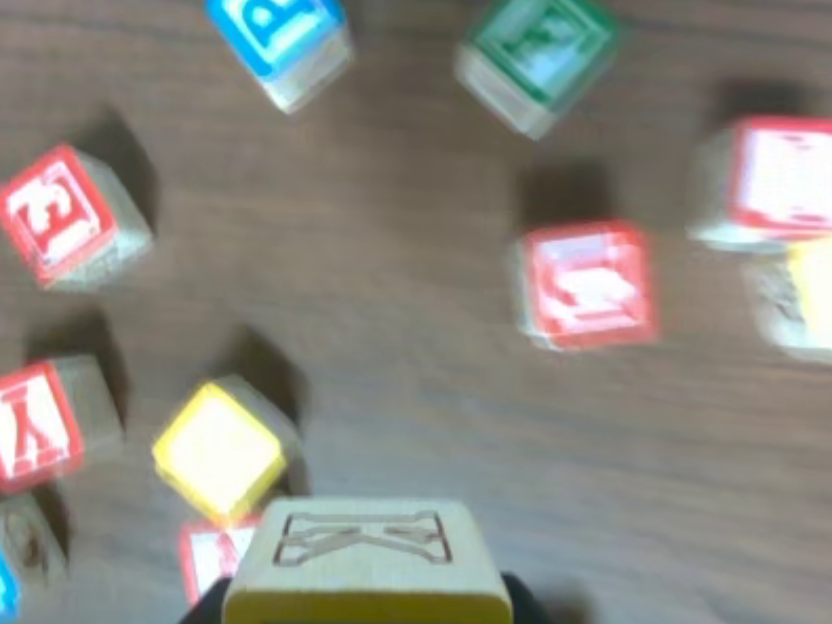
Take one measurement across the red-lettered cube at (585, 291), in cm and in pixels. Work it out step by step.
Actual span ≈ 3.4 cm
Opposite edges: (577, 226), (592, 346)
Apparent span = sqrt((592 - 577)^2 + (346 - 226)^2) = 121 px
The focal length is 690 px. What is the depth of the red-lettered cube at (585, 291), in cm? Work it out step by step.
Depth = focal length * actual span / apparent span = 690 * 3.4 / 121 = 19.4 cm
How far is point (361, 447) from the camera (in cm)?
23.3
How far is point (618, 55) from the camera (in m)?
0.215
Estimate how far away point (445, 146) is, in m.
0.222
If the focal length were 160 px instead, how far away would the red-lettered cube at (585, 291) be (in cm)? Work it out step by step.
Depth = focal length * actual span / apparent span = 160 * 3.4 / 121 = 4.5 cm
